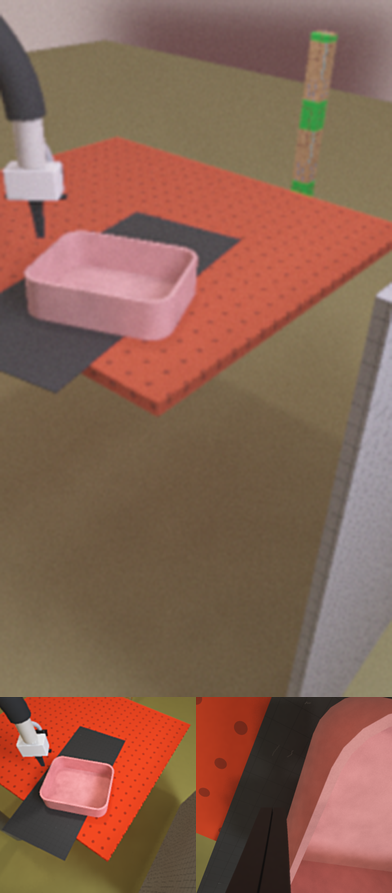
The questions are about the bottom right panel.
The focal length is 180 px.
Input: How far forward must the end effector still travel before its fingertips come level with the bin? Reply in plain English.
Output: The approach depth from the fingertips to the bin is about 75 mm.
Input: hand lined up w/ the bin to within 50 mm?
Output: No
